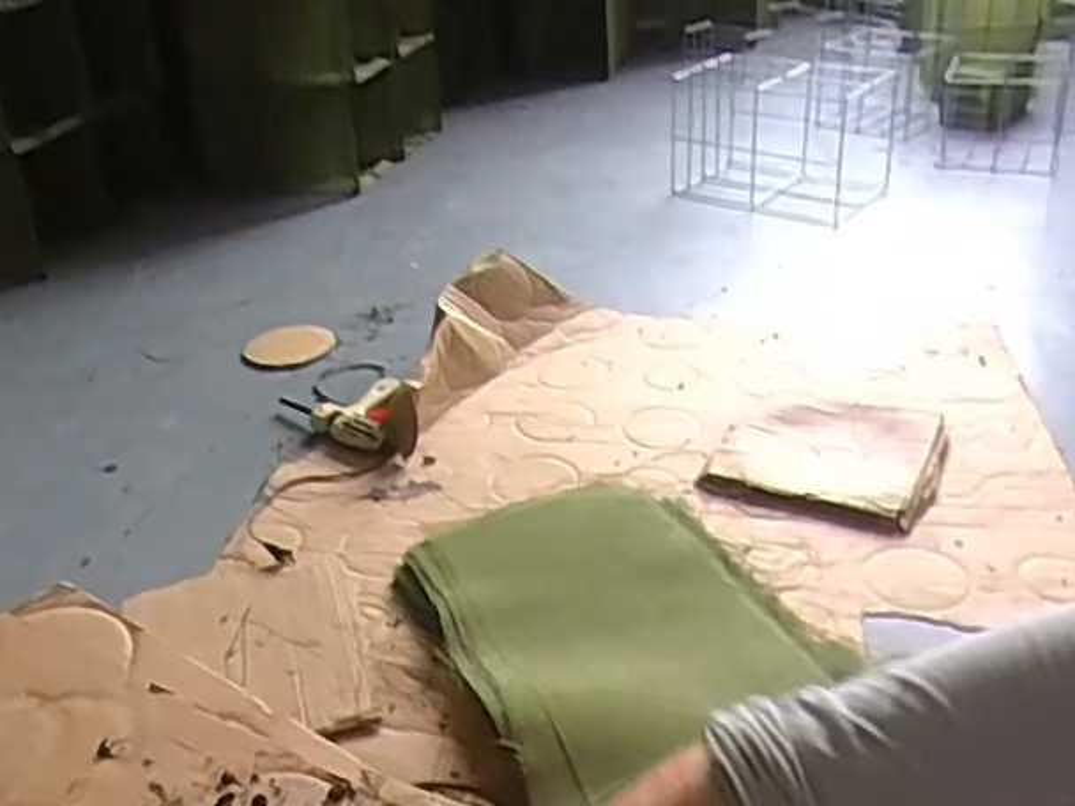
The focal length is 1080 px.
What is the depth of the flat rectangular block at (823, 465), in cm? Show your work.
Opposite edges: (727, 431), (938, 486)
Physical size ≈ 30.5 cm
Size in pixels = √((938 − 727)² + (486 − 431)²) = 218 px
Depth = focal length × physical size ÷ size in pixels = 1080 × 30.5 ÷ 218 = 151.1 cm
